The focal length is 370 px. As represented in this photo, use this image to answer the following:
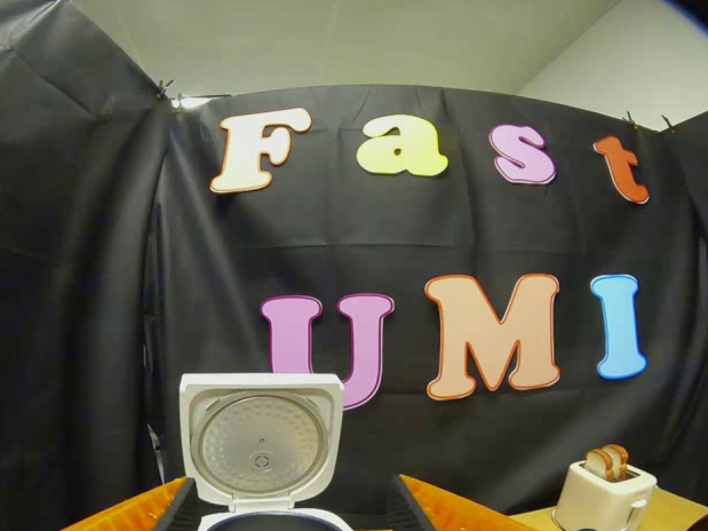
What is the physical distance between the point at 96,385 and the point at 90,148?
582 mm

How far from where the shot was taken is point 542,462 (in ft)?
2.326

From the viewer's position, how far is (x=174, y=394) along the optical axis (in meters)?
0.740

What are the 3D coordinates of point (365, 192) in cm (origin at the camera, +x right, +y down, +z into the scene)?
(3.3, -21.1, 92.1)

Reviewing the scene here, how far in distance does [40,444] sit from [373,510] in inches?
29.91

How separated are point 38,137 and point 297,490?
2.636 feet

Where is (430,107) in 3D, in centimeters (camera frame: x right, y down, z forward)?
(24.9, -55.2, 101.1)

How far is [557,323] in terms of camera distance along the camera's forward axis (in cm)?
81.3

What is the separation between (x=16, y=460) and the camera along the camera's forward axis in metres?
0.296

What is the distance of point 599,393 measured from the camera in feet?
2.462

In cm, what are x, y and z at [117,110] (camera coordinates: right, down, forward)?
(-54.9, -47.0, 69.4)

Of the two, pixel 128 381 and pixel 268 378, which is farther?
pixel 128 381

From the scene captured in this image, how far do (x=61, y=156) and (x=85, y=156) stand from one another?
0.285 ft

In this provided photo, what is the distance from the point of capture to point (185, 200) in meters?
0.910

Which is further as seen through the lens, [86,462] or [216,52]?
[216,52]

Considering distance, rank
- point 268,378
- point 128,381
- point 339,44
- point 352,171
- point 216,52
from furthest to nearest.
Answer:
point 339,44 > point 216,52 > point 352,171 > point 128,381 > point 268,378

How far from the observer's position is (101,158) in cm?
64.5

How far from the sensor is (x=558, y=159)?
950 millimetres

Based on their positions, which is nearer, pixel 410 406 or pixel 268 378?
pixel 268 378

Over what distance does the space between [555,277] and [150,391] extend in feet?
3.501

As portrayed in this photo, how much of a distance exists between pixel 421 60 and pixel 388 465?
2.202 metres

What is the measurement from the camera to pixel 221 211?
928 millimetres

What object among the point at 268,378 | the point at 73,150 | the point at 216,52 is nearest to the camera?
the point at 268,378
